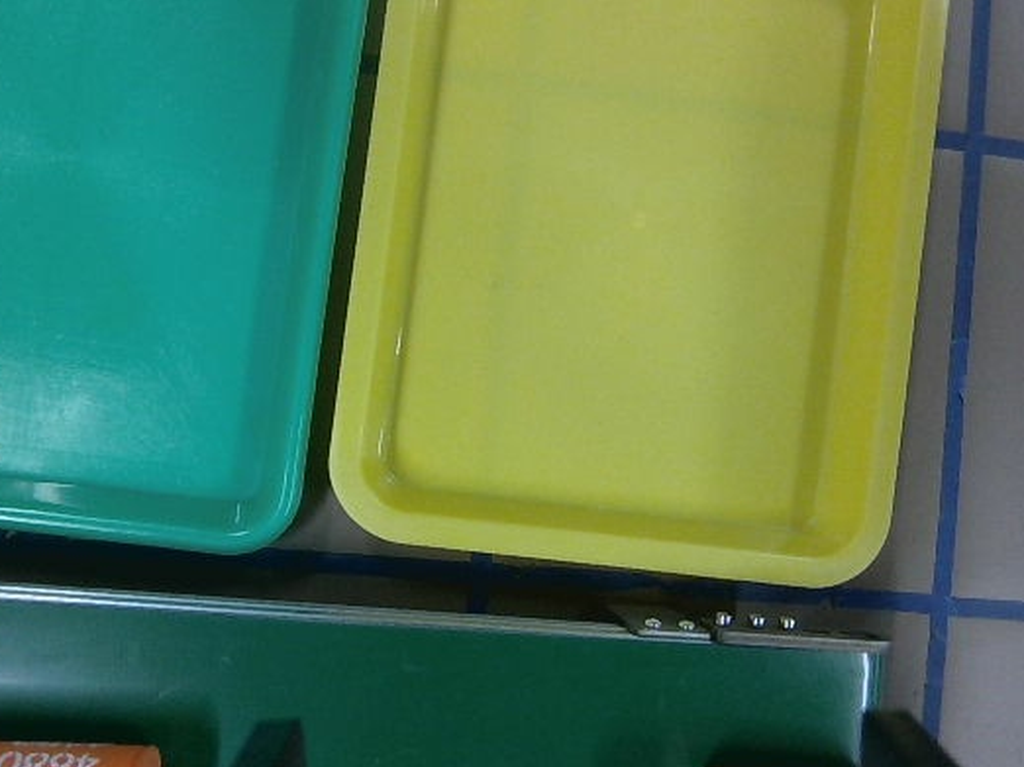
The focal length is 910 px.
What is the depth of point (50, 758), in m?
0.342
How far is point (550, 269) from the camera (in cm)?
44.1
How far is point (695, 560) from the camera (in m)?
0.420
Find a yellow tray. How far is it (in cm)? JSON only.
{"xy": [636, 277], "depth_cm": 44.6}
